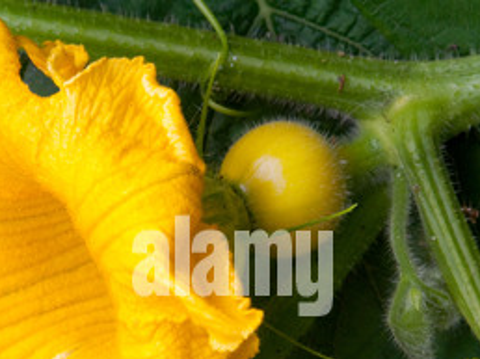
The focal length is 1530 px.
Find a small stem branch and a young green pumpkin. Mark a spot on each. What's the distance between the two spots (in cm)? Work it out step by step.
Small stem branch: at (449, 231), depth: about 40.9 cm
Young green pumpkin: at (287, 177), depth: about 40.1 cm
Offset in the image plane: about 4.6 cm
Depth offset = 40.9 - 40.1 = 0.8 cm
Distance = sqrt(offset in the image plane^2 + depth offset^2) = sqrt(4.6^2 + 0.8^2) = 4.7 cm
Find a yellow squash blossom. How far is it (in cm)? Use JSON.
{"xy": [54, 272], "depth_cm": 39.0}
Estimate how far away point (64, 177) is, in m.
0.349
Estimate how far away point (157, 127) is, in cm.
34.6
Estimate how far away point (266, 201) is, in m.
0.399
